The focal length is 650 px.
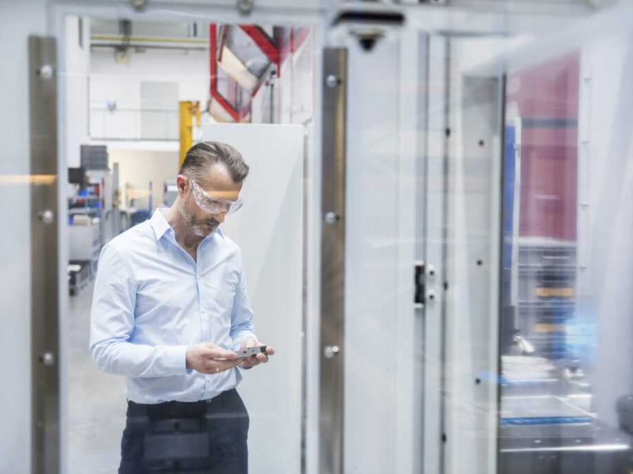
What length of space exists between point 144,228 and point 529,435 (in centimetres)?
174

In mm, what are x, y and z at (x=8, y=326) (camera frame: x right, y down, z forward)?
(-1048, 306, 2221)

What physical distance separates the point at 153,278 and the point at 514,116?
1.51m

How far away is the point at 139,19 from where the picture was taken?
2.29 meters

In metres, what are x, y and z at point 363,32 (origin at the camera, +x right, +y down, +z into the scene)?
(0.15, -0.66, 2.12)

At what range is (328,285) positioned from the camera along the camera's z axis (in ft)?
7.82

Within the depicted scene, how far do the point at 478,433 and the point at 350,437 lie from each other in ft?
1.66

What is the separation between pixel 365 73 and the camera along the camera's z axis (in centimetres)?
238

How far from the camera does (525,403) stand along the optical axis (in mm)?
2655

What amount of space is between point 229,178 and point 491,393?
4.30 ft

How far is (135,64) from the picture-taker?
242 cm

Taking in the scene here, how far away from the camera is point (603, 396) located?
8.89 ft

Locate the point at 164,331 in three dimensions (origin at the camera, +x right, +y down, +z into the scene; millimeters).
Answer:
(-486, 304, 2092)

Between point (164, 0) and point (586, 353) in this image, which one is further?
point (586, 353)

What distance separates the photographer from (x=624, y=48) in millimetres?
2639

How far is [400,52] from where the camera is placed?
2394mm

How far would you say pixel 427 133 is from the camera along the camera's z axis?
245cm

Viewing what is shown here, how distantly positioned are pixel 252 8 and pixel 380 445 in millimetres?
1659

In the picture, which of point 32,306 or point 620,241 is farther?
point 620,241

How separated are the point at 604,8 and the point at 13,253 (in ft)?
7.97
